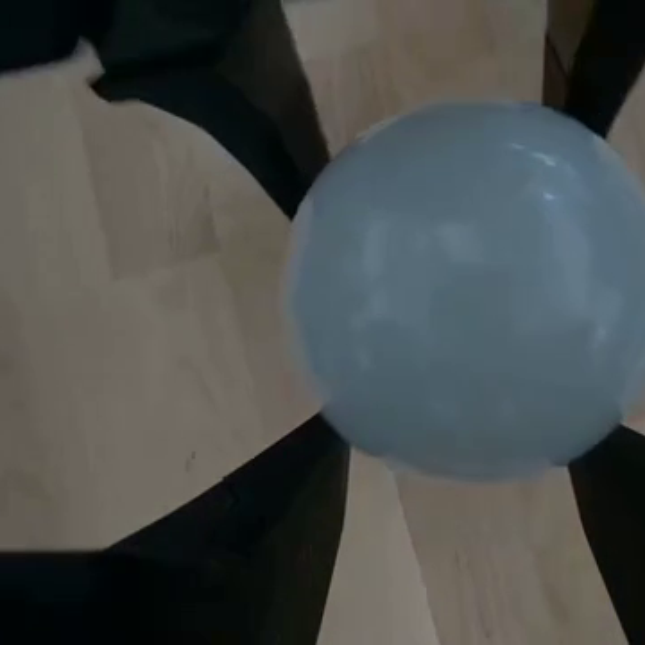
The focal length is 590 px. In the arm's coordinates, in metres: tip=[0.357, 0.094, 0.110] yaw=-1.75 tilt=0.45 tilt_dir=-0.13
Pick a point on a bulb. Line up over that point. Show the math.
Bulb: at (481, 287)
Going straight down, the gripper lands at: (459, 424)
Gap right in the picture ≈ -0.001 m
Gap up in the picture ≈ 0.020 m
Picture right, in the arm's axes = (cos(yaw), sin(yaw)) = (cos(-1.75), sin(-1.75)) = (-0.178, -0.984)
Picture up, in the arm's axes = (-sin(yaw), cos(yaw)) = (0.984, -0.178)
Move = gap right × picture right + gap up × picture up = -0.001 × (-0.178, -0.984) + 0.020 × (0.984, -0.178) = (0.020, -0.003) m
New position = tip + move = (0.357, 0.094) + (0.020, -0.003) = (0.377, 0.091) m
Distance to move = √(0.020² + (-0.003)²) = 0.02022 m
Lined up to begin with (within 0.02 m)? 0.02022 ≥ 0.02, so no
